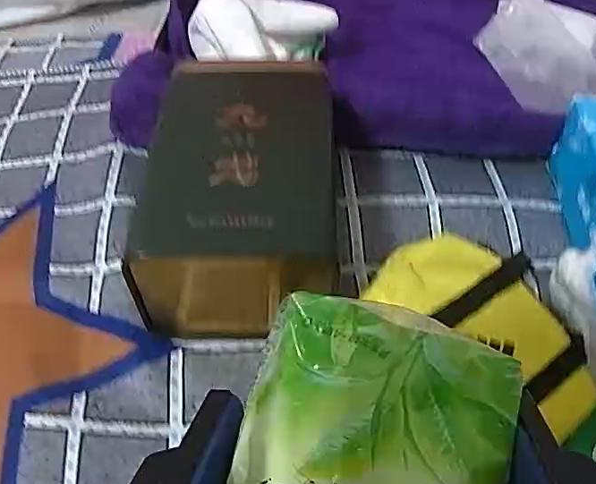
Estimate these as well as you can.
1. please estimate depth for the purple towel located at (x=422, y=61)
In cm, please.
36 centimeters
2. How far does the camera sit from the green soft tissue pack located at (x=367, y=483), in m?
0.09 meters
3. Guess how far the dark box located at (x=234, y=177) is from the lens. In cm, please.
21 centimeters
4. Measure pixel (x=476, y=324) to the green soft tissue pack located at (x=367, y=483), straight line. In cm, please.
14 centimeters
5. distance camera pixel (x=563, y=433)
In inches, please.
7 inches
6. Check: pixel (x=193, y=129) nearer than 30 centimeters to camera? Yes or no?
yes
